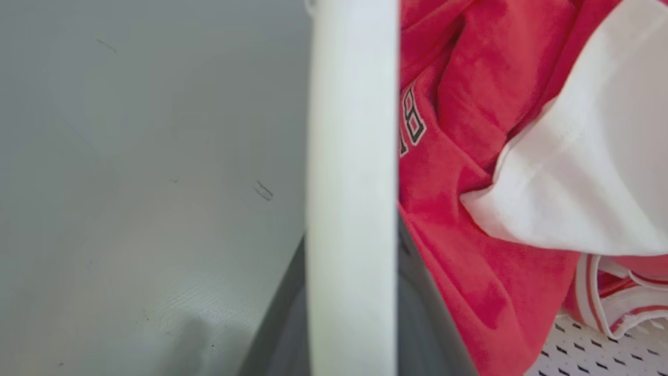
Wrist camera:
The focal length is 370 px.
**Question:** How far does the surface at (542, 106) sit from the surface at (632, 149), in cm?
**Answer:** 3.2 cm

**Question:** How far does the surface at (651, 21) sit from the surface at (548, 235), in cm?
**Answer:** 7.8 cm

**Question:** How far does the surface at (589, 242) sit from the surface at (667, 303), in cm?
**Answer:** 9.4 cm

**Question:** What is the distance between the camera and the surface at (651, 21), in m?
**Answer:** 0.112 m

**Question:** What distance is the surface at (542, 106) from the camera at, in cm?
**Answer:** 12.8 cm

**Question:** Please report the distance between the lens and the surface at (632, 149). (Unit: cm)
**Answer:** 11.7 cm

